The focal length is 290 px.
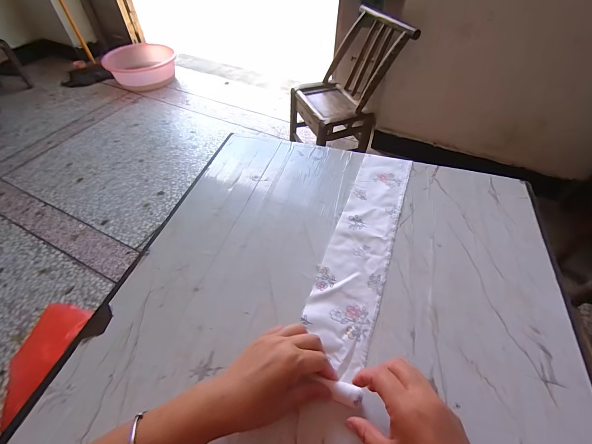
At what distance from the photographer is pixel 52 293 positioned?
1.118m

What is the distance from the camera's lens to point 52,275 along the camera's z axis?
3.787ft

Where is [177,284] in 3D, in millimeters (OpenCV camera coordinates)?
(-166, 87, 410)

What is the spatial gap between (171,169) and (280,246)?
1316 millimetres

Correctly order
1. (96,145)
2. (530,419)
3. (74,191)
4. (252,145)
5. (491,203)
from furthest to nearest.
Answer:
(96,145)
(74,191)
(252,145)
(491,203)
(530,419)

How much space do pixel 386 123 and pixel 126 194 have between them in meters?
1.357

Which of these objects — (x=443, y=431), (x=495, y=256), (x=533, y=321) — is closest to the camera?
(x=443, y=431)

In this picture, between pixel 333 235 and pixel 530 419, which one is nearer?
pixel 530 419

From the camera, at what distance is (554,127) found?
1.232 meters

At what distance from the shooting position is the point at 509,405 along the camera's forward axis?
1.048 ft

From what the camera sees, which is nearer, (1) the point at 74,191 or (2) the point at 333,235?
(2) the point at 333,235

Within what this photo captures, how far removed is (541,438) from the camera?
11.82 inches

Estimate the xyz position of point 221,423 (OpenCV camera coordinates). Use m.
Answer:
(-0.066, 0.177, 0.257)

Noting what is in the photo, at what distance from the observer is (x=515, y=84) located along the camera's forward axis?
124.0 cm

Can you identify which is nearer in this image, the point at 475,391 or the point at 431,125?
the point at 475,391

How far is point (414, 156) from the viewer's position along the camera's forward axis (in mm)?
1583

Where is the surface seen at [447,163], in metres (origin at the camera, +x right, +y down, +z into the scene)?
(0.790, -0.302, 1.519)

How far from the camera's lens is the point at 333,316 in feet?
1.247

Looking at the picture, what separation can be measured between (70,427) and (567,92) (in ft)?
5.678

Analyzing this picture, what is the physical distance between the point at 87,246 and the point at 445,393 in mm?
1372

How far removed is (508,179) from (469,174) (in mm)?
69

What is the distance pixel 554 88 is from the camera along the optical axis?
117.9cm

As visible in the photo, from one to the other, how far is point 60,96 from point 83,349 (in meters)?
2.372
